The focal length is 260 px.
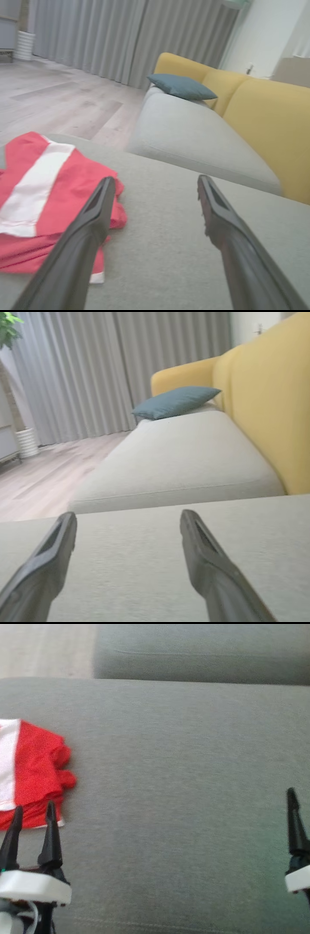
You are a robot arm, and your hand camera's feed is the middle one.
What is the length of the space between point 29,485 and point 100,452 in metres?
0.920

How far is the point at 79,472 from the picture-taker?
2.222m

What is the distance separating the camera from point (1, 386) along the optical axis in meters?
3.363

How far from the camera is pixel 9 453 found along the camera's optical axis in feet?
9.577

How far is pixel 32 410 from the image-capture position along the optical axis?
4.017m

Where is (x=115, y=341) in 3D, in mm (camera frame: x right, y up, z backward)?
(-538, 1671, -3611)

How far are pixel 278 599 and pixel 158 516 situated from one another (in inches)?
8.76

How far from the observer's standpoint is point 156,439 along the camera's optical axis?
41.97 inches

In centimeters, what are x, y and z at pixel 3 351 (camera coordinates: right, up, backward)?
(-210.8, 162.2, -354.8)

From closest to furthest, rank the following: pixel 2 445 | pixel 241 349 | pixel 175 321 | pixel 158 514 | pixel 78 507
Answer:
pixel 158 514 → pixel 78 507 → pixel 241 349 → pixel 2 445 → pixel 175 321

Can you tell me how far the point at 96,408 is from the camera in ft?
12.806

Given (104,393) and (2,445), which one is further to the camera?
(104,393)

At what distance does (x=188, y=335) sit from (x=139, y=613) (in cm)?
378.8

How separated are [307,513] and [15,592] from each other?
0.376 m

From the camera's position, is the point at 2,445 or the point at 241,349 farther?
the point at 2,445

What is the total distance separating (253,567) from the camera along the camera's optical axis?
26.3cm

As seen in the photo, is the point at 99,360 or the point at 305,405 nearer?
the point at 305,405

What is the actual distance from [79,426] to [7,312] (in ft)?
5.431

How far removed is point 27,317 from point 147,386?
190.3cm

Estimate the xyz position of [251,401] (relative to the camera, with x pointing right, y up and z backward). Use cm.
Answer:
(33.7, 22.8, -98.6)

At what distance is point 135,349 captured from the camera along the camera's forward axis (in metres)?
3.643

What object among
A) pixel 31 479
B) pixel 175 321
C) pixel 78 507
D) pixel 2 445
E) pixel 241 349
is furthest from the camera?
pixel 175 321

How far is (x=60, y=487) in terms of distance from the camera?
189.9cm
